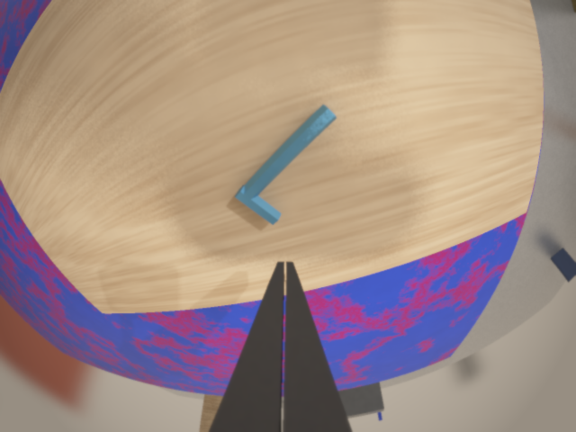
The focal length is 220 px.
1. Please tell me whether the surface at x=530, y=241 or the hex key located at x=281, y=162 is farther from the camera.
A. the surface at x=530, y=241
B. the hex key located at x=281, y=162
A.
2. Need the camera-distance difference: the surface at x=166, y=176 minus the surface at x=402, y=31.
A. 0.08m
B. 0.04m
C. 0.02m
D. 0.01m
B.
3. Need to know if the surface at x=409, y=85 is further from the camera than the surface at x=233, y=222.
A. Yes
B. No
B.
4. Find the depth of the surface at x=506, y=120.
A. 0.05m
B. 0.03m
C. 0.14m
D. 0.08m
D.
5. What's the distance to the surface at x=446, y=200 from the camera position?
A. 0.23m
B. 0.11m
B.
